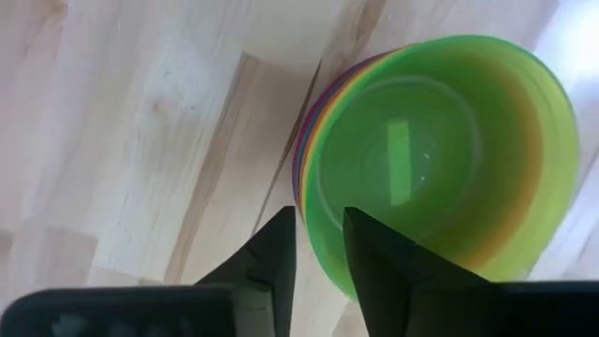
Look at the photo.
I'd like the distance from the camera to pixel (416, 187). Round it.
around 7 in
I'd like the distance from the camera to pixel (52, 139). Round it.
around 7 in
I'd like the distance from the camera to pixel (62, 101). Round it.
around 6 in
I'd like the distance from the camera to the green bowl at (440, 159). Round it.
around 7 in
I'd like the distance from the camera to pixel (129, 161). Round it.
around 7 in
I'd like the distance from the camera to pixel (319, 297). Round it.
around 9 in
